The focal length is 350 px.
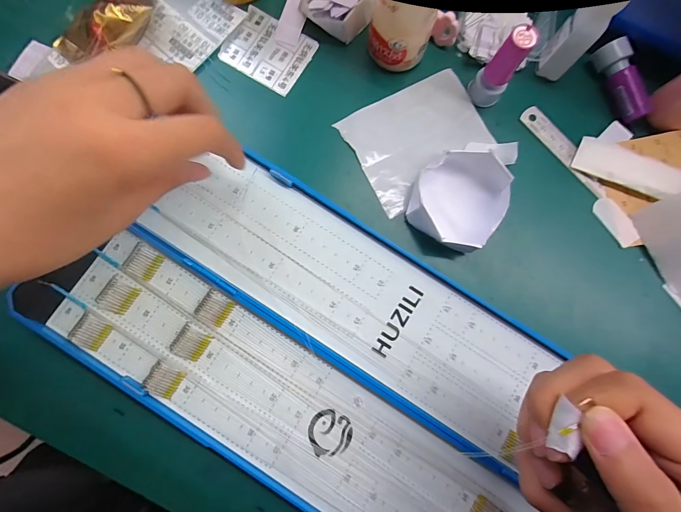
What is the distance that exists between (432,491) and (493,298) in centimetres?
13.4

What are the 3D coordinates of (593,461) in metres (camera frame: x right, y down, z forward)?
(0.100, 0.081, 0.137)

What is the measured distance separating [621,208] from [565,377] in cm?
16.4

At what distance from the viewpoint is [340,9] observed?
0.831ft

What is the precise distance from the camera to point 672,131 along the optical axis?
25.8cm

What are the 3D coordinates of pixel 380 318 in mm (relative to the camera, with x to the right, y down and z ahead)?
(27, 43, 240)

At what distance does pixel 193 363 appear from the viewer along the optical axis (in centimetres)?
23.1

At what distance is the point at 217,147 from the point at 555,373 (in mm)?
207

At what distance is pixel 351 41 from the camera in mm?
272

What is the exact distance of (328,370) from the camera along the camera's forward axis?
234 millimetres

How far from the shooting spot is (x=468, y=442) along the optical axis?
22.9 centimetres

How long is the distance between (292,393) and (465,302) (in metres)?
0.134

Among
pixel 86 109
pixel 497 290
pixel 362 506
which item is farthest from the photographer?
pixel 497 290

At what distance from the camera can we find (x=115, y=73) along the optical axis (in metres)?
0.159

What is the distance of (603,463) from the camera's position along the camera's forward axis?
0.134 m

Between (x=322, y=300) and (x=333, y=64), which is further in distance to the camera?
(x=333, y=64)

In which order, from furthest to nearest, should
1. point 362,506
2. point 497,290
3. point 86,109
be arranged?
1. point 497,290
2. point 362,506
3. point 86,109

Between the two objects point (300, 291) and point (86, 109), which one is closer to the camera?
point (86, 109)

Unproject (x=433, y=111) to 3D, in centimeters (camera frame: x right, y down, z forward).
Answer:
(7.1, -11.0, 26.5)

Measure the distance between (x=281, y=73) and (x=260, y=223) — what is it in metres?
0.119

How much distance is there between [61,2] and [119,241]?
0.204 meters

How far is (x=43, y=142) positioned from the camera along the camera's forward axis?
14.2 centimetres

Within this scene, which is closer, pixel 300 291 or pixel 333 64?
pixel 300 291
